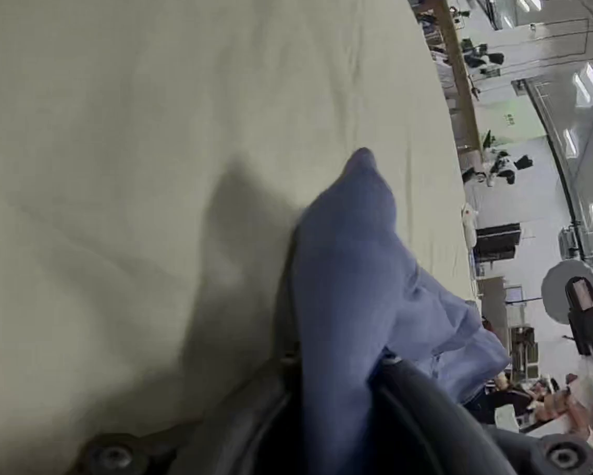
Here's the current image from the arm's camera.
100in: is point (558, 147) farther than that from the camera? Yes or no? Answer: Yes.
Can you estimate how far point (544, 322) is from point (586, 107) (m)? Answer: 6.62m.
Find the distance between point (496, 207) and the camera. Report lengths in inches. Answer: 169in.
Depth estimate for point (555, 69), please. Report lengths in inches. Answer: 170in.
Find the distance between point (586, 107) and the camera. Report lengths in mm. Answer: 5169mm.
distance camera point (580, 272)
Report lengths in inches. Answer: 99in.
